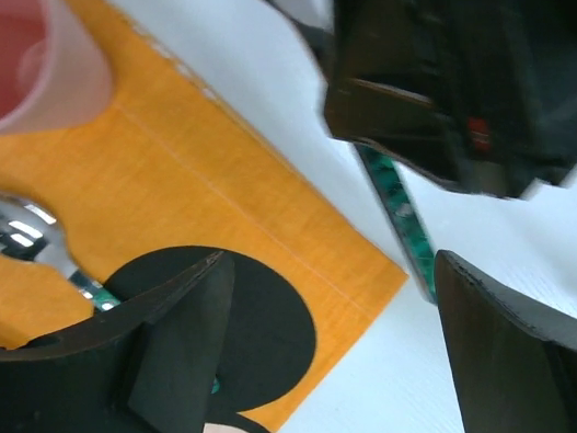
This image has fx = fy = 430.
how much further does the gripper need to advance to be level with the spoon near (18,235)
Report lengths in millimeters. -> Around 79 millimeters
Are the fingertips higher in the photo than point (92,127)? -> No
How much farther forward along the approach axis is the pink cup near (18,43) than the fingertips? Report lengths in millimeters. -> Around 158 millimeters
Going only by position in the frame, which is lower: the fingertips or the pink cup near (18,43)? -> The fingertips
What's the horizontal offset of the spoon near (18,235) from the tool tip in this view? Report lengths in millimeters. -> Left: 203 millimeters
